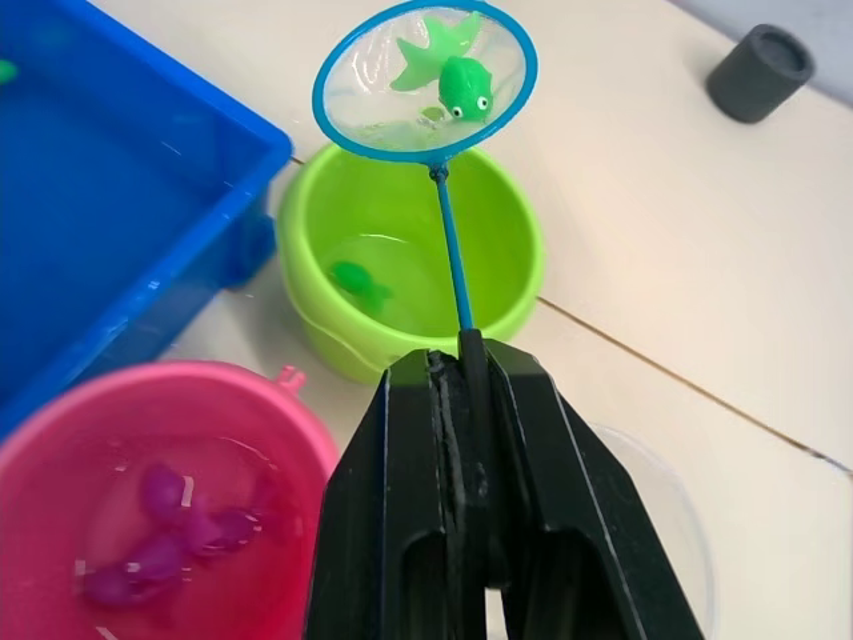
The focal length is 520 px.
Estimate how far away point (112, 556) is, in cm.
19.3
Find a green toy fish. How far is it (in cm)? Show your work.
Position in the image: (463, 79)
Endpoints: (403, 71), (483, 66)
Size in the image = sqrt((483 - 403)^2 + (71 - 66)^2) = 80 px
True size ≈ 2.8 cm
Depth = focal length * true size / size in the image = 520 * 2.8 / 80 = 18.2 cm
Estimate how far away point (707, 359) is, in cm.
32.1
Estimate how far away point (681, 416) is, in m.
0.30
